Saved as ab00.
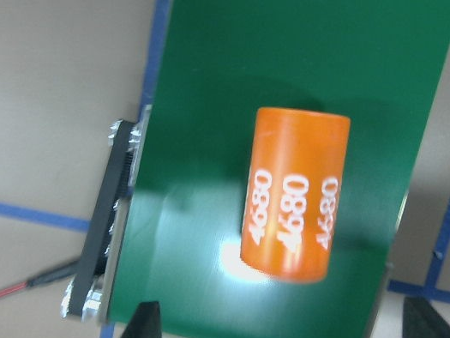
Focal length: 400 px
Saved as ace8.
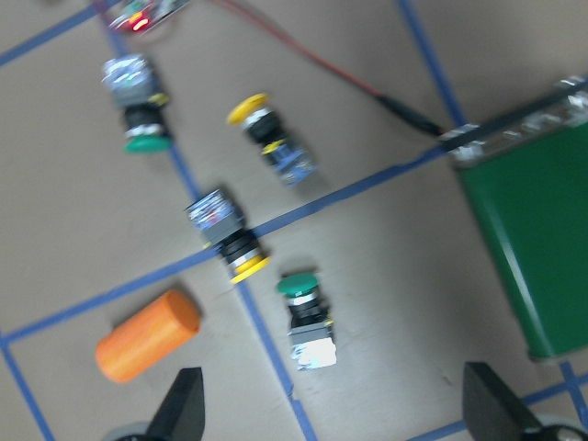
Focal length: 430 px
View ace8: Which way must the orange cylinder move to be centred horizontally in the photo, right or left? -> right
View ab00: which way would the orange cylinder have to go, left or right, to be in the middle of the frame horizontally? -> left
